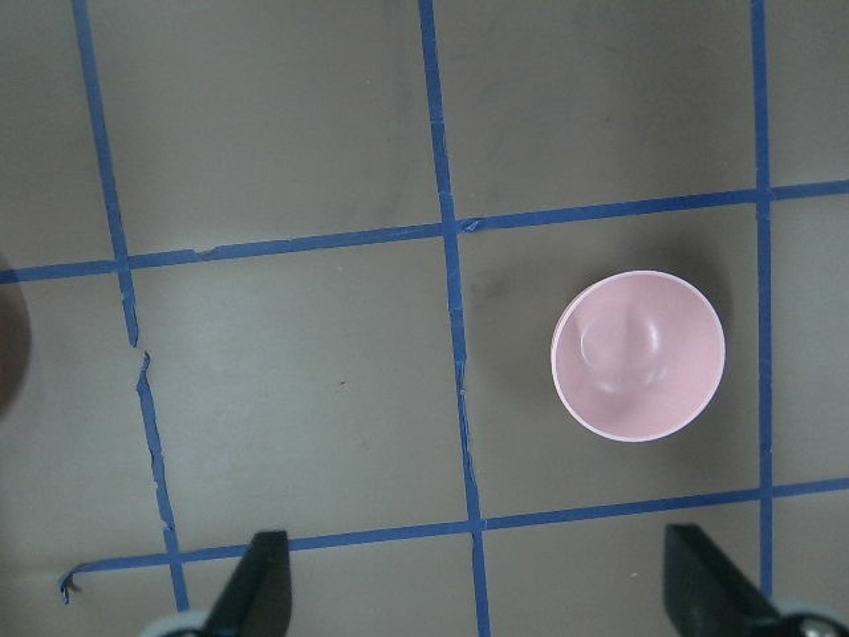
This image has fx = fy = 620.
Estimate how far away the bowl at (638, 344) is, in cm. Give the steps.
Actual span ≈ 12.0 cm
Edges: (638, 271), (638, 441)
Span in the image = 441 - 271 = 170 px
Distance = focal length × actual span / span in the image = 620 × 12.0 / 170 = 43.8 cm
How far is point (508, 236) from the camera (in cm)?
45.9
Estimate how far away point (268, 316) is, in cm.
46.4
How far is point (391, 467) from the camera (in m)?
0.485
